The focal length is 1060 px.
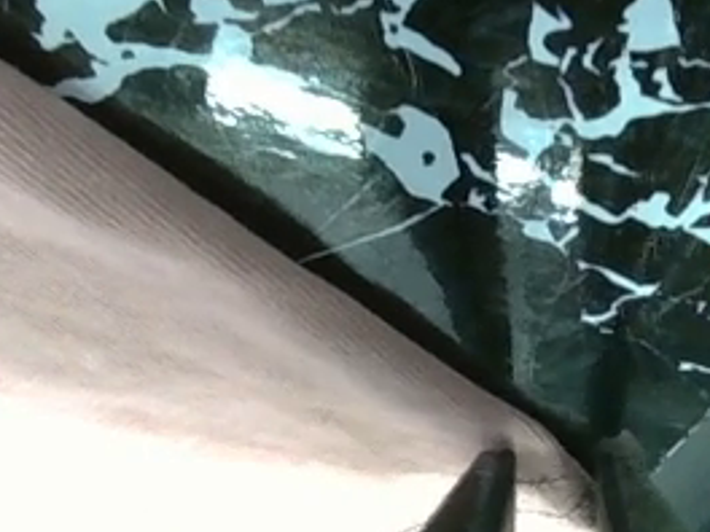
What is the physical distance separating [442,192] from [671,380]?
0.146 feet

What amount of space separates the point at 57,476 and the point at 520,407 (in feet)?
0.22

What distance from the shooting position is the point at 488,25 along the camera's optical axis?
0.10m

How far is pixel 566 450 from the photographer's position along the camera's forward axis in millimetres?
148

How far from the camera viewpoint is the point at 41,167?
0.372 feet

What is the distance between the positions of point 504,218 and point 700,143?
2.3cm

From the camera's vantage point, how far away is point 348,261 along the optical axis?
123mm

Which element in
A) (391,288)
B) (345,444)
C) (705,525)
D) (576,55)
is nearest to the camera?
(576,55)

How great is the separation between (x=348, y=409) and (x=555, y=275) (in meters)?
0.04

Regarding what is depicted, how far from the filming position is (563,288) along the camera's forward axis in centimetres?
12.3

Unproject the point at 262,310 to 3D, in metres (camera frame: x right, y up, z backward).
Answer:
(-0.010, -0.005, -0.127)

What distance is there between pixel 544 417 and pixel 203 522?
5.7 cm

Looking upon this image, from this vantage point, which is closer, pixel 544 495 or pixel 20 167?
pixel 20 167

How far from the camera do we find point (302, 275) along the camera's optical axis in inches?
4.91

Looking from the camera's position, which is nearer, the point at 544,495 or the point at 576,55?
the point at 576,55

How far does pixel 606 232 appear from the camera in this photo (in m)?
0.12

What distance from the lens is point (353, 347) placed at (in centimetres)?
13.2

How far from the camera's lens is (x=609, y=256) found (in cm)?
11.9

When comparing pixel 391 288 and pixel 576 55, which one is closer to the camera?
pixel 576 55

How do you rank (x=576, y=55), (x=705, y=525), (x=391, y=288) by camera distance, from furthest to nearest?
(x=705, y=525)
(x=391, y=288)
(x=576, y=55)

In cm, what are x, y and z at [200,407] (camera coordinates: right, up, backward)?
(-1.9, -1.8, -14.2)

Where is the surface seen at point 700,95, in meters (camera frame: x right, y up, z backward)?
(0.034, 0.017, -0.101)

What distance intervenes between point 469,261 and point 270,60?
0.108 ft
